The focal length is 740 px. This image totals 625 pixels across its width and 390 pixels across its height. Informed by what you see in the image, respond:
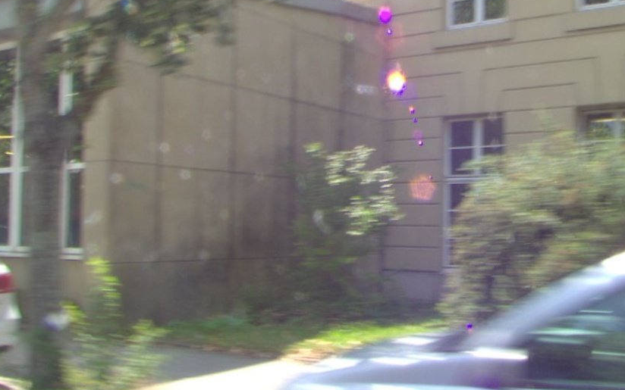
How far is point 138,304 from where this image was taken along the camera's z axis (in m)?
10.1

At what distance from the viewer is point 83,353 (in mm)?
8597

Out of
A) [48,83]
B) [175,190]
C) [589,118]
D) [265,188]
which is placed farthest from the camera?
[589,118]

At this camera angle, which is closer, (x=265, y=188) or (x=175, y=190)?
(x=175, y=190)

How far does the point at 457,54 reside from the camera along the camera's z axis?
13.5 metres

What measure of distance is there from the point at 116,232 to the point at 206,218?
145cm

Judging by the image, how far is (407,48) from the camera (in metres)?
14.2

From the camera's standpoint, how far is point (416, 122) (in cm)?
1403

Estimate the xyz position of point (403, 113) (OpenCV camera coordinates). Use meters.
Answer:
(1.75, -1.52, 14.25)

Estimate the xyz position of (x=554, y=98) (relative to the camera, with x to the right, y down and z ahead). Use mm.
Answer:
(4107, -1587, 12216)

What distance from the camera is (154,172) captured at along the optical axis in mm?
10309

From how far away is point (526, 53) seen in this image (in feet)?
41.4

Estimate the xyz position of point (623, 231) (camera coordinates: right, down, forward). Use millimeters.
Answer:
(2800, 314, 6398)

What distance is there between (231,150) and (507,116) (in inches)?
191

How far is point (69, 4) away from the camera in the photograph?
5331mm

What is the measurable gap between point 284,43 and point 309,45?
59 centimetres

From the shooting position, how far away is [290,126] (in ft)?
40.6

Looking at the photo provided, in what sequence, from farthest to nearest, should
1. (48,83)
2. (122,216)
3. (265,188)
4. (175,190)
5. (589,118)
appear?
(589,118), (265,188), (175,190), (122,216), (48,83)

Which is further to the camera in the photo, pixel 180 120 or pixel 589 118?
pixel 589 118

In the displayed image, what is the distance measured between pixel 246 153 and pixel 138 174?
1.96m

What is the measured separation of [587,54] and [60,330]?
955cm

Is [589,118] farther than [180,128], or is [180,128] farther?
[589,118]

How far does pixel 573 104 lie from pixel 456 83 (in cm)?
231
